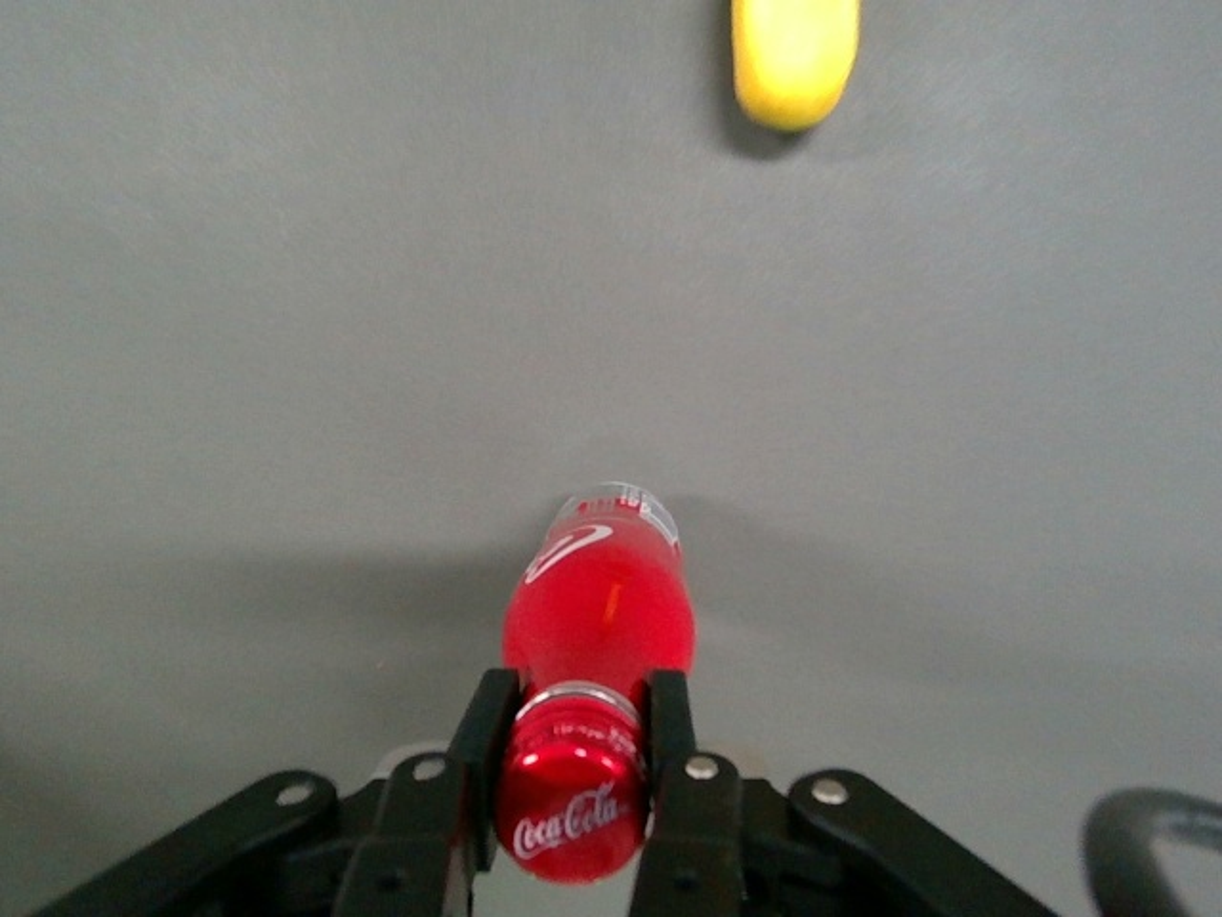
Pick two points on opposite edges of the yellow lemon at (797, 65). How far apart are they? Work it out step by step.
Actual span ≈ 4.4 cm
Opposite edges: (734, 65), (852, 65)
Apparent span = 852 - 734 = 118 px
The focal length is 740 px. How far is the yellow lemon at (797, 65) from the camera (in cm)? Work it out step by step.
Depth = focal length · actual span / apparent span = 740 · 4.4 / 118 = 27.6 cm
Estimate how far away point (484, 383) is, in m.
0.340
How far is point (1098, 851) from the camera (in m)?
0.381
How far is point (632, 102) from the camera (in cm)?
31.6
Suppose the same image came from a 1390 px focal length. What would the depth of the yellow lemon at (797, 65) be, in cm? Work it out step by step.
Depth = focal length · actual span / apparent span = 1390 · 4.4 / 118 = 51.8 cm
